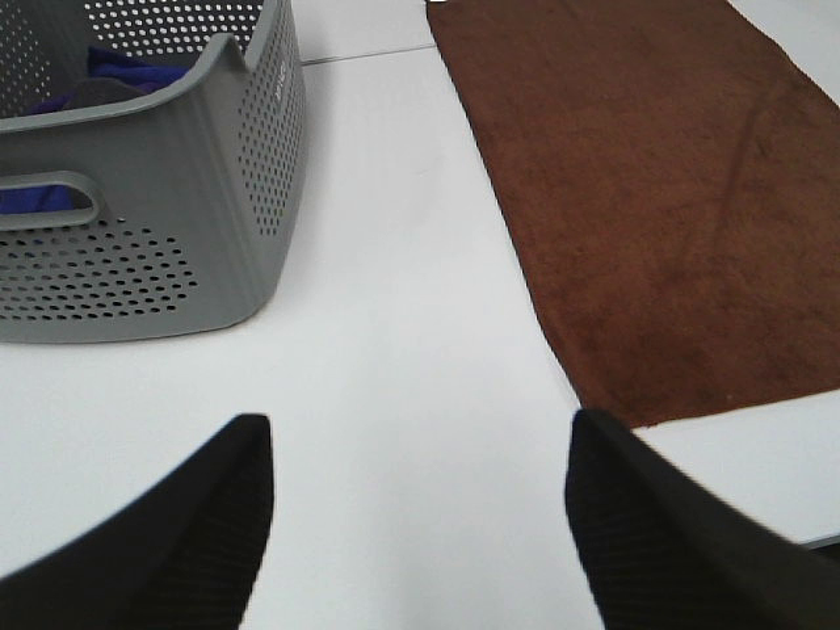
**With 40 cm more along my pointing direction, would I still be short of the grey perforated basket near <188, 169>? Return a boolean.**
false

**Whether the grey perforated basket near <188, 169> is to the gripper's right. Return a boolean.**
false

